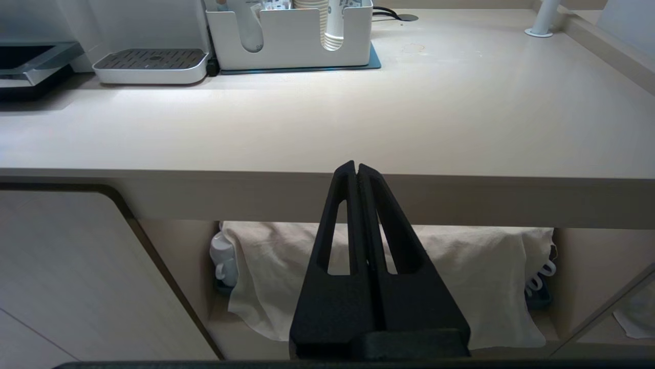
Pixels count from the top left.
Q1. Can you measure the counter located at (327, 133) to point (151, 300)? Give it in cm. Return JSON.
A1. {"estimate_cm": 48.0}

Q2. the counter located at (327, 133) or point (613, 303) nearer to camera
Return JSON.
A2. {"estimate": "counter located at (327, 133)"}

Q3. What is the direct line distance between point (526, 168) and point (424, 129)? Give it in cm. Return JSON.
A3. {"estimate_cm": 13.6}

Q4. How far into the scene is point (424, 129), counting from the camera? Give it in cm. Return JSON.
A4. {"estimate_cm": 46.3}

Q5. which one closer to camera, point (151, 300) or point (462, 186)? Return JSON.
A5. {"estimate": "point (462, 186)"}

Q6. Quick check: how far is point (159, 25) from point (462, 186)? Give it in cm. Return JSON.
A6. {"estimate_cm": 57.9}

